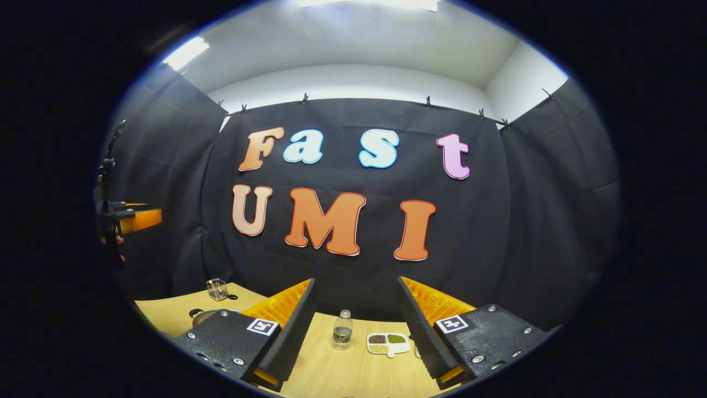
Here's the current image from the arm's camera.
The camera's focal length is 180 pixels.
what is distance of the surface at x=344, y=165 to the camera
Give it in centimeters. 78.6
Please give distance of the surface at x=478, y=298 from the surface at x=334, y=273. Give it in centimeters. 76.3
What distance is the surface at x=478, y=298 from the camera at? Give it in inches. 24.2
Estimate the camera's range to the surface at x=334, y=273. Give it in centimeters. 74.3
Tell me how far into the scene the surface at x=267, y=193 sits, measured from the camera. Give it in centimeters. 83.1
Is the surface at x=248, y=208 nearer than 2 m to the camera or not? yes
